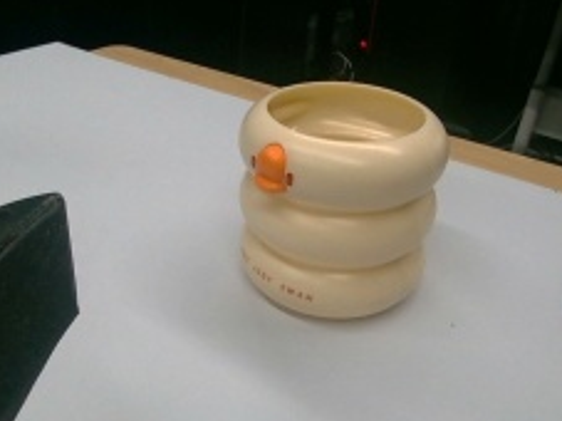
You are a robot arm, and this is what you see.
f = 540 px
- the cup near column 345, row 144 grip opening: 9 cm
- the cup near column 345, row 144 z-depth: 23 cm
